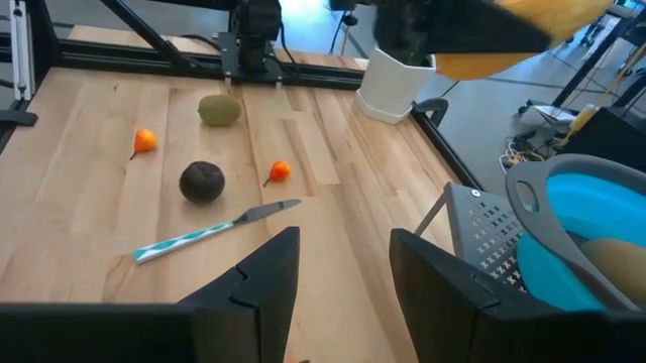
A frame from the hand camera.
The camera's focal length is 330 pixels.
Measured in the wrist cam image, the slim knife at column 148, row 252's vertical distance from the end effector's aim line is 15.0 centimetres down.
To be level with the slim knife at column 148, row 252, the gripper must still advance 22.6 centimetres.
